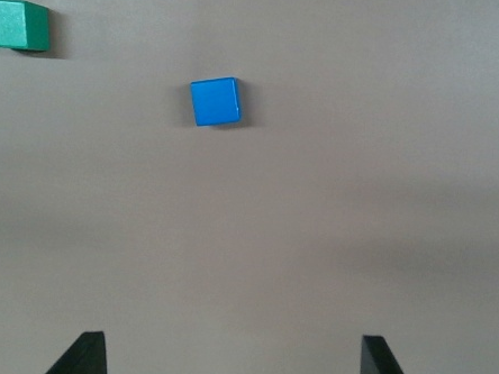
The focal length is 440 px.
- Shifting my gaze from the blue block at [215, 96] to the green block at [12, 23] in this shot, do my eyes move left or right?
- Left.
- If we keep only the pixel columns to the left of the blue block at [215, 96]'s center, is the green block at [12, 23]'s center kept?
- Yes.
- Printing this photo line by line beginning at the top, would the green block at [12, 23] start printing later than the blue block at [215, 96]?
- No.
